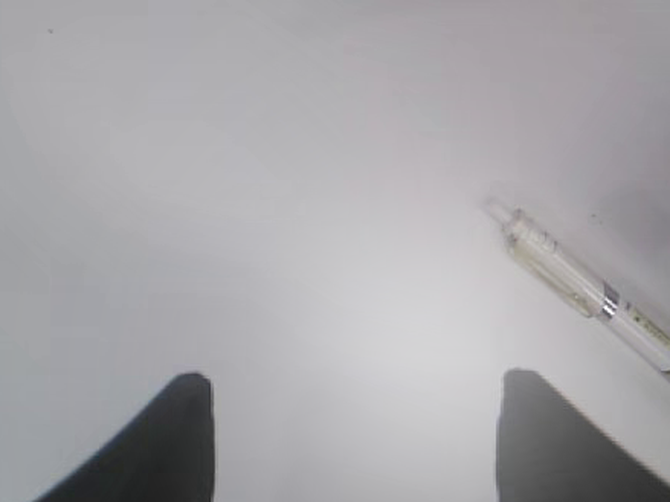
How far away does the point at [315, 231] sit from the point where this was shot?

27.9 cm

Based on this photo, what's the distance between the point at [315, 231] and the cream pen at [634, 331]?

12.6 cm

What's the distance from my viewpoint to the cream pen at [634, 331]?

28.4 cm

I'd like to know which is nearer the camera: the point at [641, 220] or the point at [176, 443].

the point at [176, 443]

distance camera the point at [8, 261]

26.7 cm

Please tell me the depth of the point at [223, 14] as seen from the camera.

27.6 cm

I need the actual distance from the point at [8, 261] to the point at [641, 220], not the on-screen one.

23.7 cm

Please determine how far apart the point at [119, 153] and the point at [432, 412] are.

15.0 cm

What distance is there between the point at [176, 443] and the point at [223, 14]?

21.2 cm

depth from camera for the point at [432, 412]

28.3 cm

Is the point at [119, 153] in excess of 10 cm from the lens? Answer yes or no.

yes

